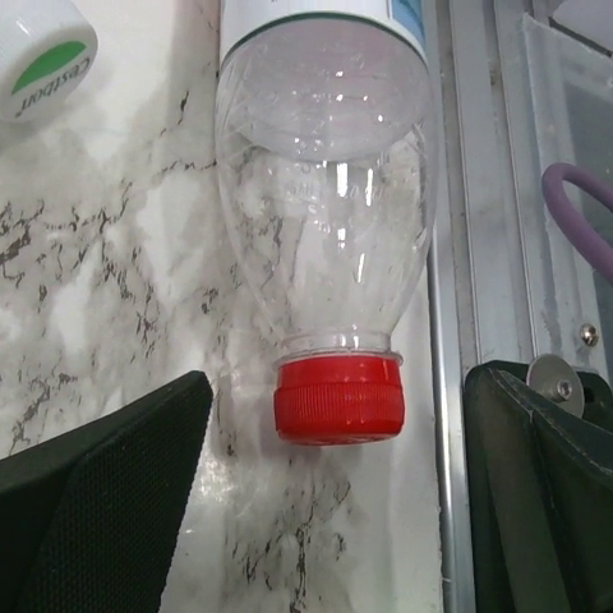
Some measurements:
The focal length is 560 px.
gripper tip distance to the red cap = 2.3 cm
